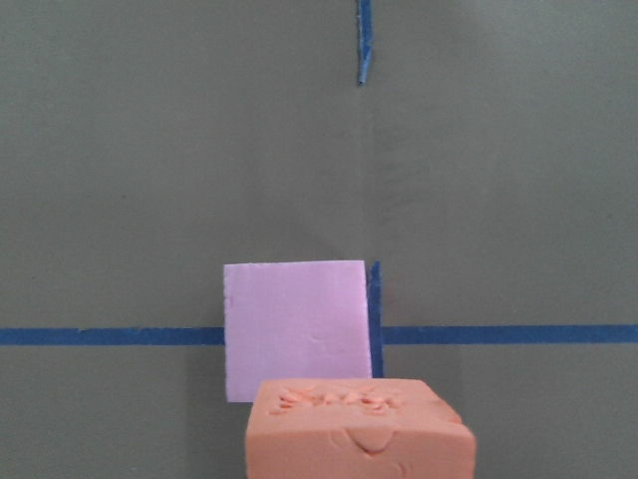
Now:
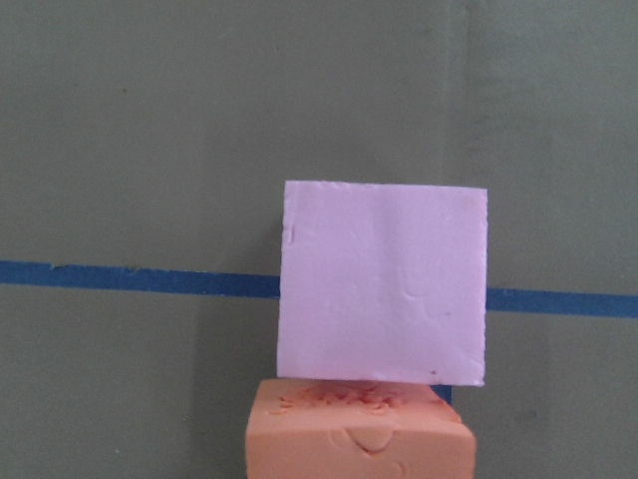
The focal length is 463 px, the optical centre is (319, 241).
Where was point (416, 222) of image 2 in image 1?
[315, 287]
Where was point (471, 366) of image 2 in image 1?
hidden
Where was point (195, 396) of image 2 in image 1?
[187, 423]
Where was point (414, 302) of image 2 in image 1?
[317, 344]
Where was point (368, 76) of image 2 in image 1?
[302, 171]
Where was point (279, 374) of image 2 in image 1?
[227, 400]
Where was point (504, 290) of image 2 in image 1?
[420, 328]
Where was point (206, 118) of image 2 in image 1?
[185, 213]
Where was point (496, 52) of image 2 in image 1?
[399, 144]
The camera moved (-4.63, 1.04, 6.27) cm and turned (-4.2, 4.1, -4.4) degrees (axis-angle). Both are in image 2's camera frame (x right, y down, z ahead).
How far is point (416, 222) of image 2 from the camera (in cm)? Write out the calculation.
Match in image 1: (315, 287)
Lens distortion: small
With the camera's turn undone = (315, 287) rotated by (4.2, -4.1, 4.4) degrees = (280, 251)
Shift in x = 280 - 416 = -136 px
Pixels from centre = 280 - 319 = -39 px
Depth = (focal length × move right - pixels from centre × move ahead) / shift = (463 × (-4.63) - (-39) × 6.27) / (-136) = (-2143.69 - (-244.53)) / (-136) = -1899.16 / (-136) = 14.0 cm
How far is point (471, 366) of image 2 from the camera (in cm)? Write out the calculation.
Match in image 1: hidden, so can't triangulate
Depth by eye ≈ 13.9 cm
